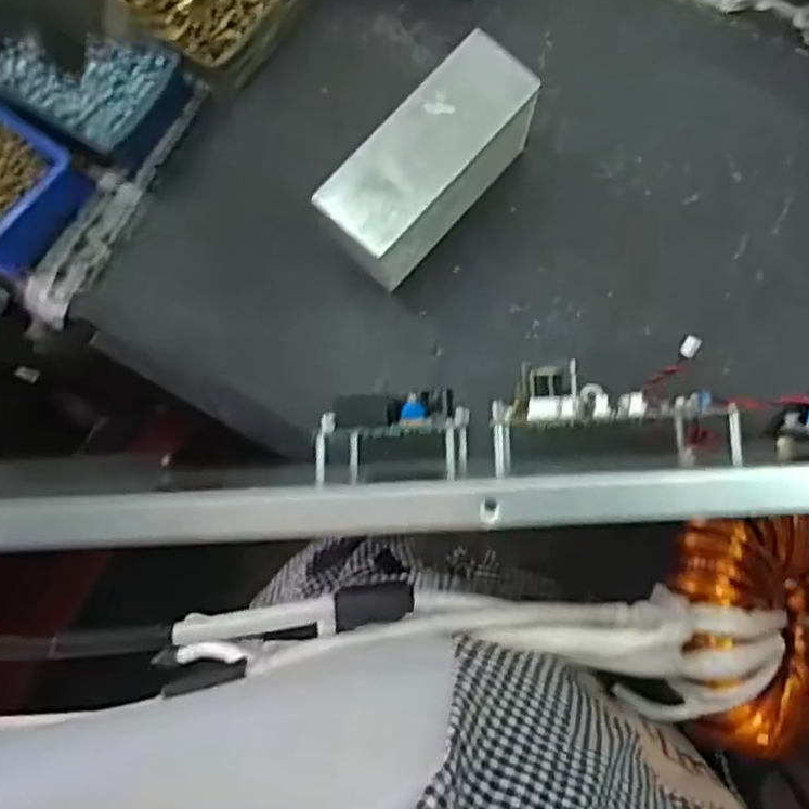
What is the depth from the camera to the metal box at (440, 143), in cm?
53.3
